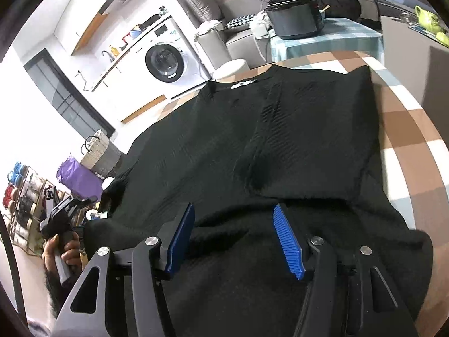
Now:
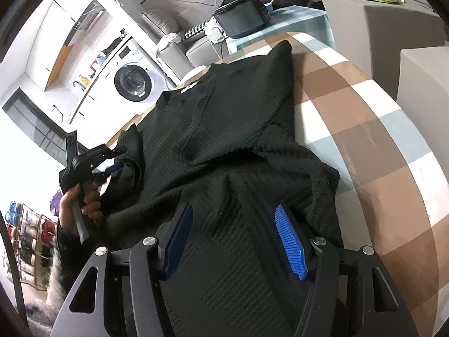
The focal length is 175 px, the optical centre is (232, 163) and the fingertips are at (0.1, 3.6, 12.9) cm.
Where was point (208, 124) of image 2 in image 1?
[279, 144]
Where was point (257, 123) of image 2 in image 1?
[350, 167]
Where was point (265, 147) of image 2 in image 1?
[367, 206]
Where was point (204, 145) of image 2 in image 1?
[276, 172]
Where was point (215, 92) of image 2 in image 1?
[283, 102]
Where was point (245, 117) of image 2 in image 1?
[329, 151]
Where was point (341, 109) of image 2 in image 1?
[419, 168]
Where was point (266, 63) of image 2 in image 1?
[345, 85]
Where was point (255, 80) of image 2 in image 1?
[334, 104]
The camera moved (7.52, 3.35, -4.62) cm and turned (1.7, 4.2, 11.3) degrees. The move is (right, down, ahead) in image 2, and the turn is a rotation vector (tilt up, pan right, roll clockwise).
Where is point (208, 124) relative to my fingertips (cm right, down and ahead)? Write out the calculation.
Match in image 1: (279, 144)
Lens distortion: small
With the camera's turn undone = (279, 144) rotated by (-1.7, -4.2, -11.3) degrees = (261, 142)
Shift in x = 261 - 208 = 53 px
Pixels from centre = 261 - 232 = 29 px
Depth = (focal length * move right - pixels from centre * move ahead) / shift = (175 * 7.52 - 29 * (-4.62)) / 53 = (1316 - (-133.98)) / 53 = 1449.98 / 53 = 27.4 cm
Right of the camera ≈ -3.9 cm
Down from the camera ≈ -6.4 cm
From the fingertips = (right, down, depth) - fingertips = (-3.9, -6.4, 27.4) - (0.1, 3.6, 12.9) = (-4.0, -10.0, 14.5) cm
Would the fingertips close on that exact spot? no
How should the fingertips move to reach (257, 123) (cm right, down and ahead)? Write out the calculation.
Match in image 1: (350, 167)
Lens distortion: too large to triangulate
Estimated depth ≈ 20.0 cm
Right of the camera ≈ 3.0 cm
Down from the camera ≈ -4.7 cm
From the fingertips = (right, down, depth) - fingertips = (3.0, -4.7, 20.0) - (0.1, 3.6, 12.9) = (2.9, -8.3, 7.1) cm
Would the fingertips close on that exact spot? no
